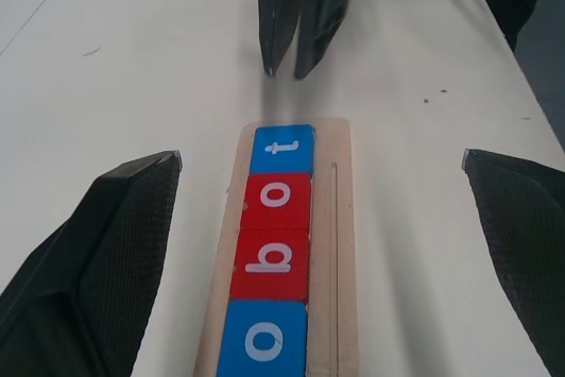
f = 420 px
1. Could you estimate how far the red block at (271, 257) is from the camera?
16.7 centimeters
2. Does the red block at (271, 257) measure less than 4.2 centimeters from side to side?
yes
